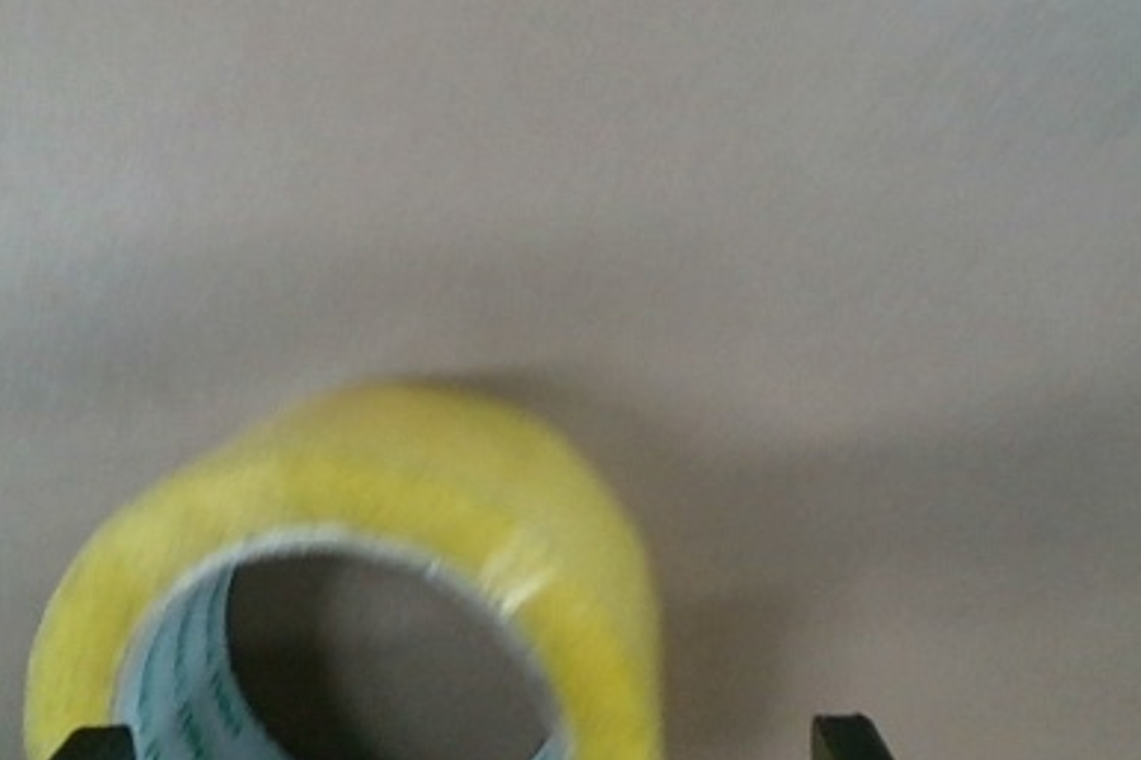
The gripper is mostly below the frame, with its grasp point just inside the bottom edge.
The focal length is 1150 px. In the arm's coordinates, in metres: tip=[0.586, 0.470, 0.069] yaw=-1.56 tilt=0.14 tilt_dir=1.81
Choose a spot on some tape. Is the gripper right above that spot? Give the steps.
Tape: pixel (495, 554)
Spot straight below the gripper: (544, 569)
Error right in the picture ≈ 0.000 m
Error up in the picture ≈ 0.023 m
Picture right, in the arm's axes = (cos(yaw), sin(yaw)) = (cos(-1.56), sin(-1.56)) = (0.011, -1.000)
Picture up, in the arm's axes = (-sin(yaw), cos(yaw)) = (1.000, 0.011)
Move = error right × picture right + error up × picture up = 0.000 × (0.011, -1.000) + 0.023 × (1.000, 0.011) = (0.023, 0.000) m
New position = tip + move = (0.586, 0.470) + (0.023, 0.000) = (0.609, 0.470) m
Distance to move = √(0.023² + 0.000²) = 0.023 m
Lined up (within 0.02 m)? 0.023 ≥ 0.02, so no
